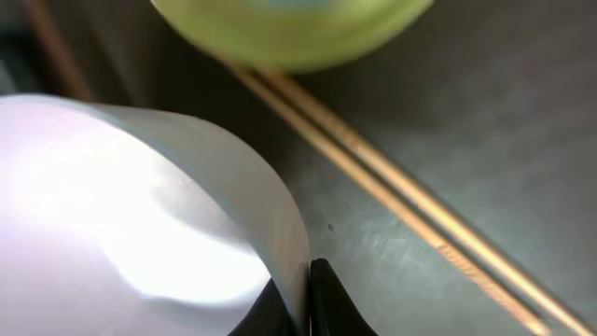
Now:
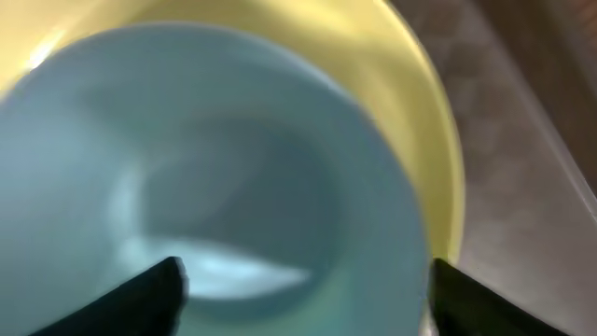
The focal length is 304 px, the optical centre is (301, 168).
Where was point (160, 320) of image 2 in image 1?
on the gripper
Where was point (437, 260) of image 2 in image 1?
on the gripper
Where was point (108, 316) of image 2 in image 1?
on the gripper
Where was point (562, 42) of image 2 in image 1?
out of view
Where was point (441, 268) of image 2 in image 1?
on the gripper
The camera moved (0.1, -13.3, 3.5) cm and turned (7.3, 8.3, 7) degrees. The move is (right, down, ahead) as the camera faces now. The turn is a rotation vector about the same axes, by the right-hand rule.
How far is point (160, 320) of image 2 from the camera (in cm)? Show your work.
In image 1: it moves with the camera, so can't triangulate
Estimated depth ≈ 8.5 cm
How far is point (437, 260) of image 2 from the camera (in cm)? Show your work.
In image 1: it moves with the camera, so can't triangulate
Estimated depth ≈ 8.9 cm
